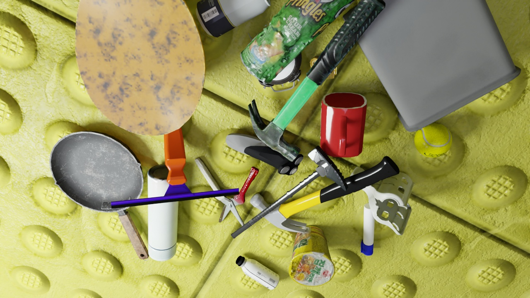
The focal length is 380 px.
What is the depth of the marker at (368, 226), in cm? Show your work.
Opposite edges: (368, 204), (365, 255)
Actual size parallel to the image plane ≈ 11.5 cm
Apparent size = sqrt((368 - 365)^2 + (255 - 204)^2) = 51 px
Distance from the camera = focal length * actual size / apparent size = 380 * 11.5 / 51 = 85.7 cm
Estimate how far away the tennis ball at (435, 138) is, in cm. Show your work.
Opposite edges: (414, 140), (452, 140)
Actual size parallel to the image plane ≈ 7.2 cm
Apparent size = 452 - 414 = 38 px
Distance from the camera = focal length * actual size / apparent size = 380 * 7.2 / 38 = 72.0 cm
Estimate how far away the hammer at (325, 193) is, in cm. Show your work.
Opposite edges: (274, 226), (398, 168)
Actual size parallel to the image plane ≈ 27.3 cm
Apparent size = sqrt((398 - 274)^2 + (226 - 168)^2) = 137 px
Distance from the camera = focal length * actual size / apparent size = 380 * 27.3 / 137 = 75.7 cm
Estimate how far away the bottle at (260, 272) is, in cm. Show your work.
Opposite edges: (236, 258), (277, 284)
Actual size parallel to the image plane ≈ 11.8 cm
Apparent size = sqrt((277 - 236)^2 + (284 - 258)^2) = 49 px
Distance from the camera = focal length * actual size / apparent size = 380 * 11.8 / 49 = 91.5 cm
